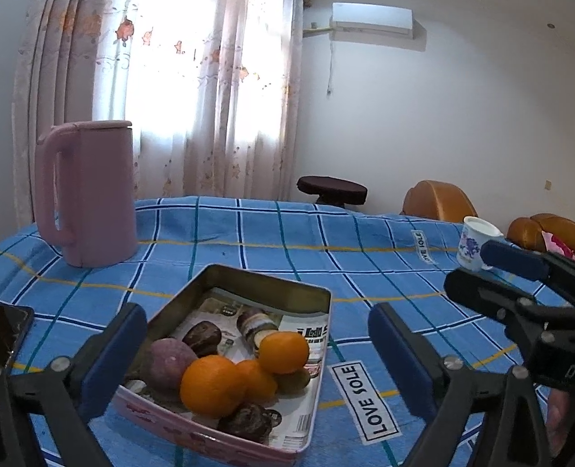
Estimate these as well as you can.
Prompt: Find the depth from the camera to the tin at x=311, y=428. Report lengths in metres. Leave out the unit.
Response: 0.138

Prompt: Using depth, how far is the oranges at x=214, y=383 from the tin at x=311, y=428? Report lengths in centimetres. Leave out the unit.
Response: 6.8

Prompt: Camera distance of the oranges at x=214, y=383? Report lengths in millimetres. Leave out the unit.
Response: 151

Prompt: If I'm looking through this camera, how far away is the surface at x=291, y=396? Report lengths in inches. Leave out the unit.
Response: 8.1

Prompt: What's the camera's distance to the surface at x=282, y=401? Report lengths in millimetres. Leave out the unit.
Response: 200

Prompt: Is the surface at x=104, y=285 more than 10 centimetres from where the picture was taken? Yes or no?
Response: yes

